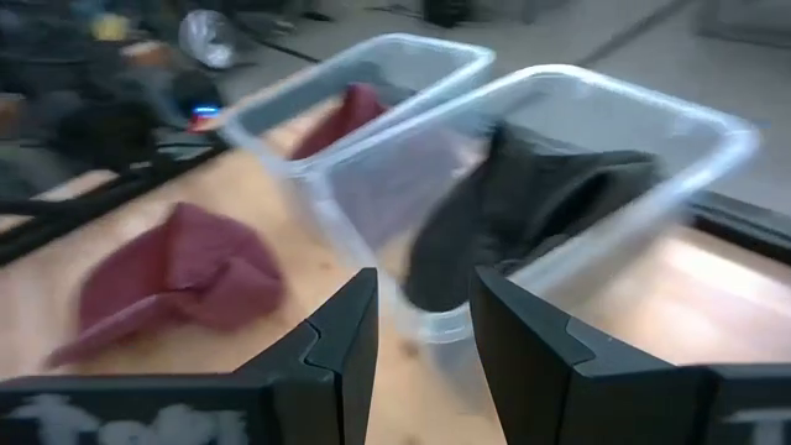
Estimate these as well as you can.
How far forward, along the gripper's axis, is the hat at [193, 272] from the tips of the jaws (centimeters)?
Looks like 29.0 cm.
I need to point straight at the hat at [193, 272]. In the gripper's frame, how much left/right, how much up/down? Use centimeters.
You'd move 22.8 cm to the left and 15.0 cm down.
